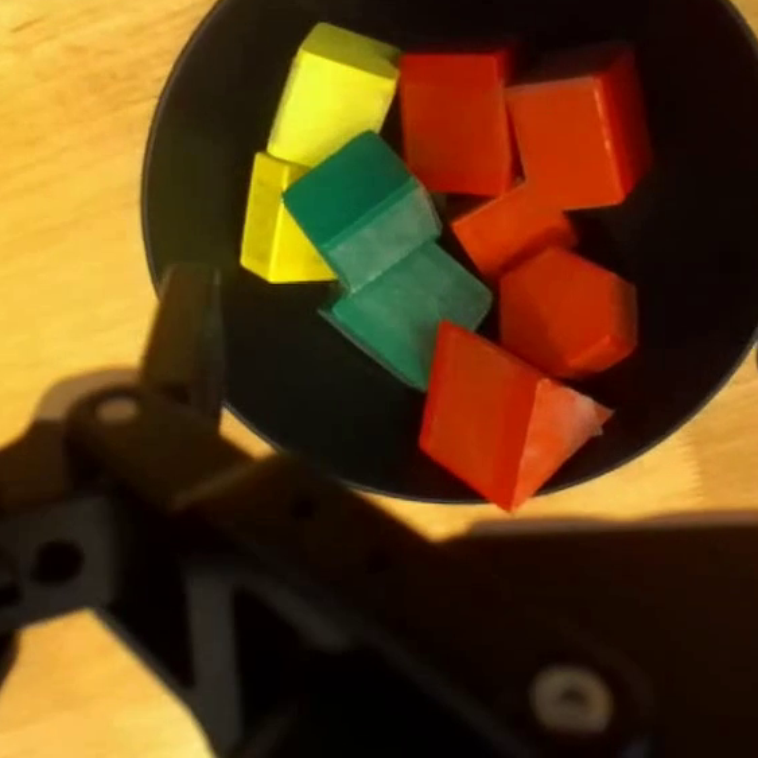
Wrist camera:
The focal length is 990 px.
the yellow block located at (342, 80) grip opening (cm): 2.9
